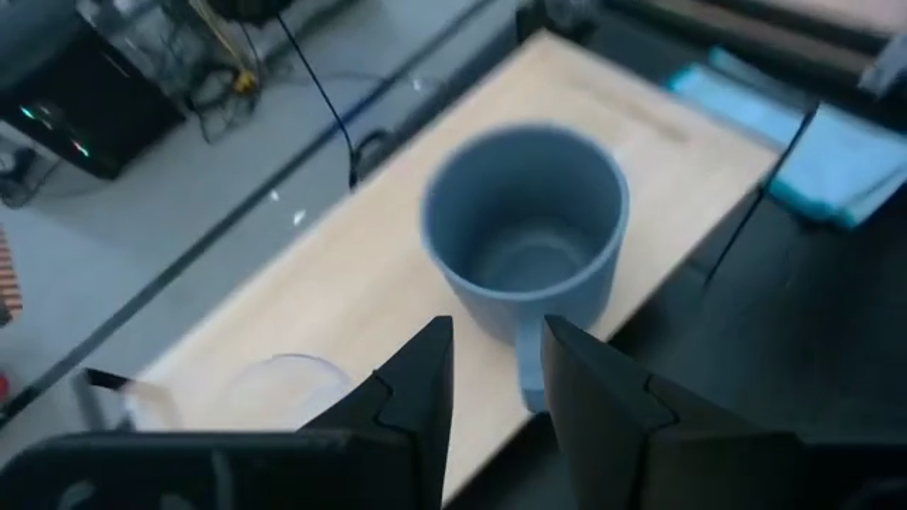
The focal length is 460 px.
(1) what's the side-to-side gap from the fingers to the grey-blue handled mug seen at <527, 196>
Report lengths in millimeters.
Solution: Right: 25 millimeters
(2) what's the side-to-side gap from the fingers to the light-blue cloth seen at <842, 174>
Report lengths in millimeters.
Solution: Right: 316 millimeters
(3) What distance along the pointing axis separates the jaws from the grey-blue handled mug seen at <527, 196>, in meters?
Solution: 0.134 meters
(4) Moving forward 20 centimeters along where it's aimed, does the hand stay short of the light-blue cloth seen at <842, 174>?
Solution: Yep
